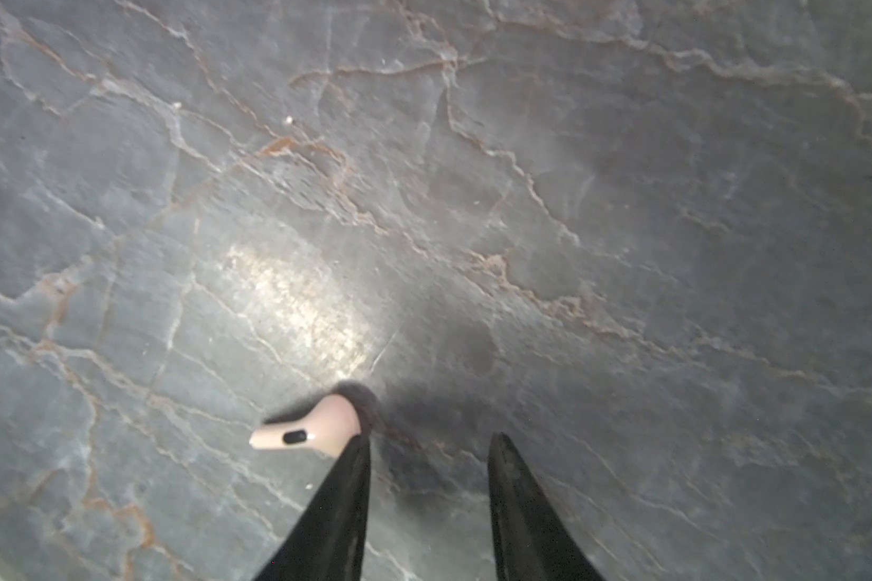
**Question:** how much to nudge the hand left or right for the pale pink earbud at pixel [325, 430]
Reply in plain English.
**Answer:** Around 0.029 m to the left.

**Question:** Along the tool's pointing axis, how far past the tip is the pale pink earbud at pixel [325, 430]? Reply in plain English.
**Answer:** About 0.006 m.

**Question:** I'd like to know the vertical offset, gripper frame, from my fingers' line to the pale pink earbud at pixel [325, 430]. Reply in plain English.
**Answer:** Target offset 0.002 m up.

